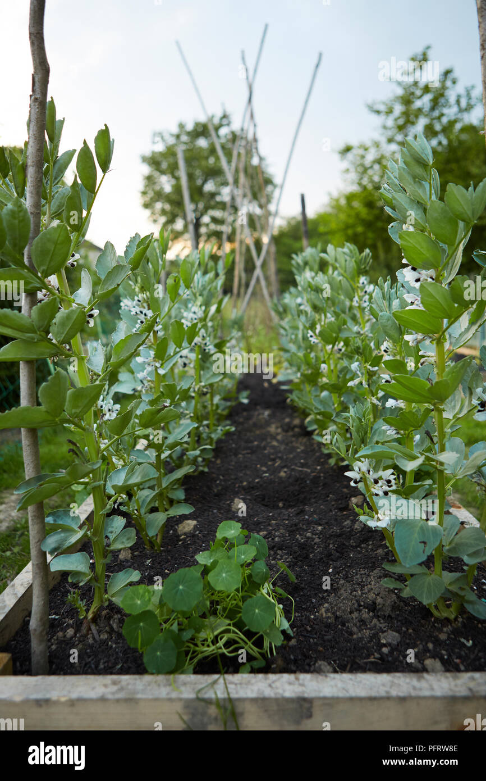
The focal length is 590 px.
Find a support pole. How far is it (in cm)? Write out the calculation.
Position in the image: (282, 186)
Endpoints: (240, 312), (320, 52)
Size in pixels = √((320 − 240)² + (312 − 52)²) = 272 px
Physical size ≈ 198.5 cm
Distance from the camera = focal length × physical size ÷ size in pixels = 590 × 198.5 ÷ 272 = 430.6 cm
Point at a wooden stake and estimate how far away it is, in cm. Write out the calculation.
Position in the image: (229, 181)
Endpoints: (178, 40), (274, 317)
Size in pixels = √((274 − 178)² + (317 − 40)²) = 293 px
Physical size ≈ 207.7 cm
Distance from the camera = focal length × physical size ÷ size in pixels = 590 × 207.7 ÷ 293 = 418.2 cm
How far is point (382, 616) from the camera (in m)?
1.497
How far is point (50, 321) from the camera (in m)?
1.296
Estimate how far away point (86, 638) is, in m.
1.479
